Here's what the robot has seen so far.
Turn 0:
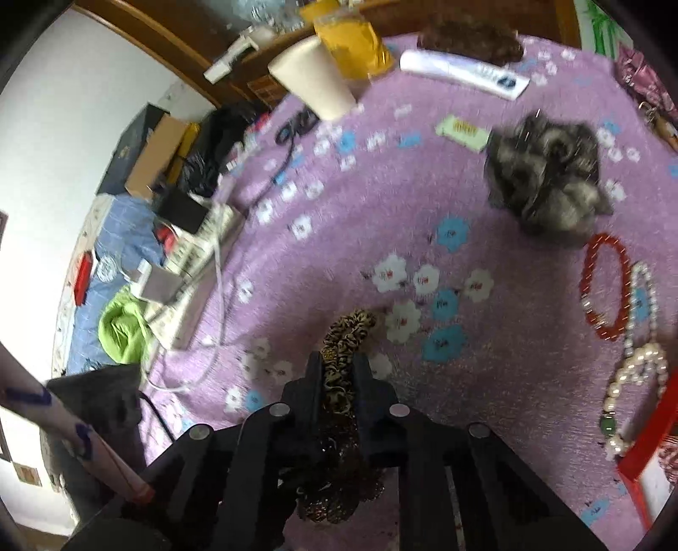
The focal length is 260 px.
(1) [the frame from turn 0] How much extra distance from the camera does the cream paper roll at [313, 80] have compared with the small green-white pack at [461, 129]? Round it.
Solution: by 4 cm
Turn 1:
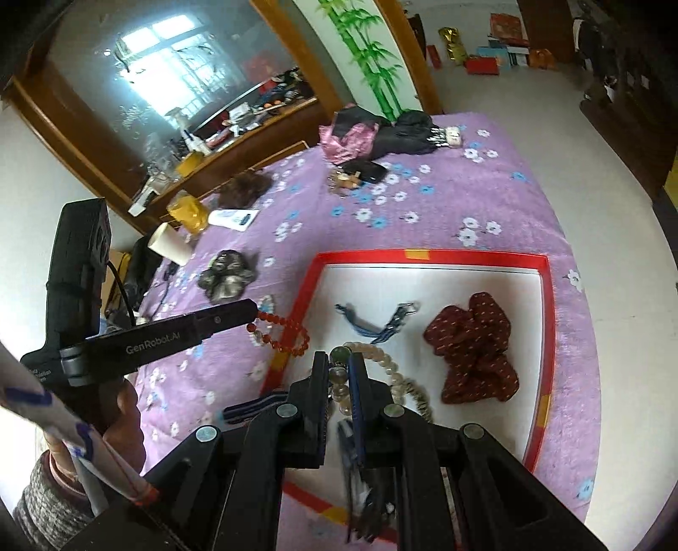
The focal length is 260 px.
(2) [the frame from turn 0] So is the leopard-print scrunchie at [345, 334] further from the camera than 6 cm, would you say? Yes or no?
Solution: yes
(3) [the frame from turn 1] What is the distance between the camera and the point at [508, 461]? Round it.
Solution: Looks like 5 cm.
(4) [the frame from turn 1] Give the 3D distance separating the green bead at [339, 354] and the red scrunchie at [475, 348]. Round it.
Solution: 12 cm
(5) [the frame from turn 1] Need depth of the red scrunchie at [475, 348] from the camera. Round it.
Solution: That's 18 cm.
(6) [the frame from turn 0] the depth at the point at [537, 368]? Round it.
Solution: Somewhere near 11 cm.
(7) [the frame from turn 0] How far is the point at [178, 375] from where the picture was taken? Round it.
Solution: Approximately 27 cm.
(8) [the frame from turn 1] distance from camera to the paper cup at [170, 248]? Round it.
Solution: That's 52 cm.
